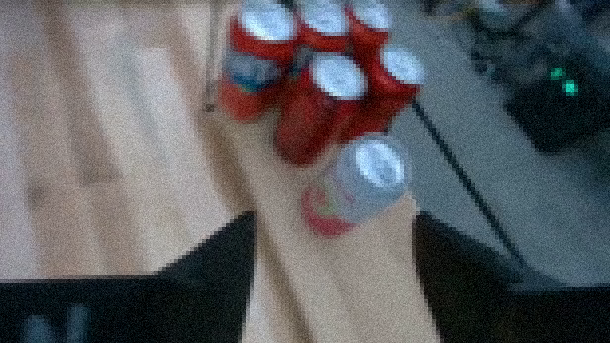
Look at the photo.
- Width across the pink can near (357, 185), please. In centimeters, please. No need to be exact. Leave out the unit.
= 6
